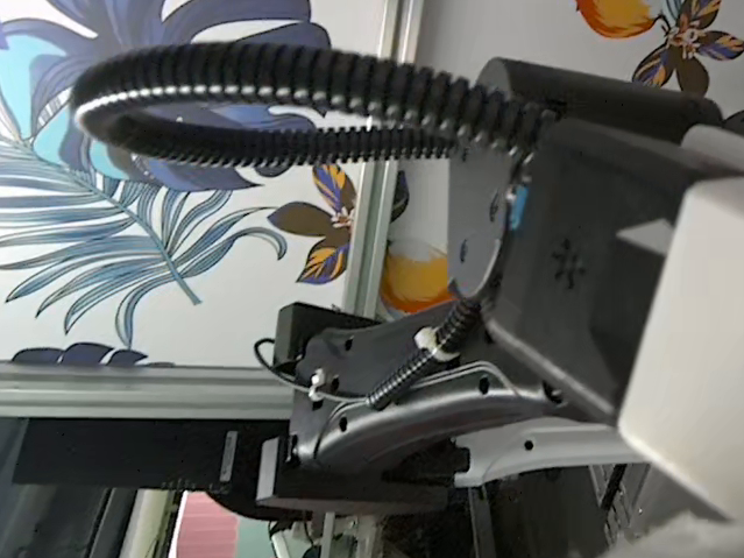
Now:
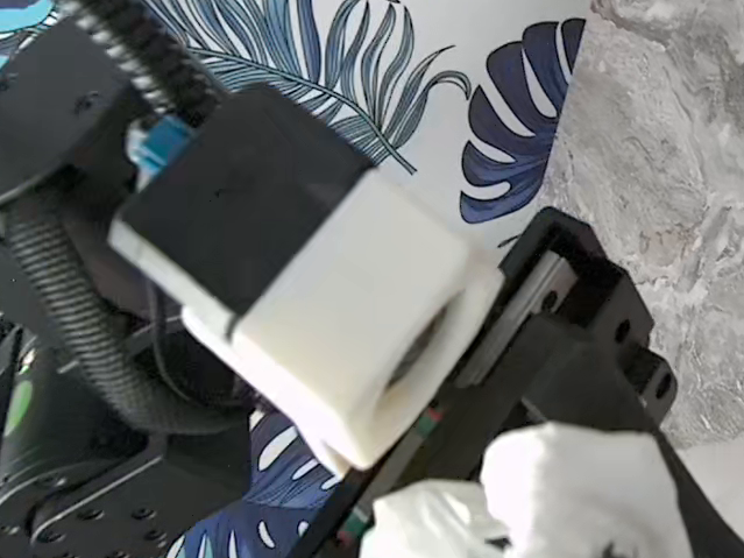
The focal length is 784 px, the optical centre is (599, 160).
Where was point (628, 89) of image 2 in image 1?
out of view
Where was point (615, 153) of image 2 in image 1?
out of view
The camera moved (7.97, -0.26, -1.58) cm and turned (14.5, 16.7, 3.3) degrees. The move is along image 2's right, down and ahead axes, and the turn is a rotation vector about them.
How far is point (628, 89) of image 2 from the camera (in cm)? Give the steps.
Match in image 1: out of view, so can't triangulate
Estimated depth: about 66.2 cm
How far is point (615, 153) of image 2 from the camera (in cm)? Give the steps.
Match in image 1: out of view, so can't triangulate
Estimated depth: about 66.3 cm
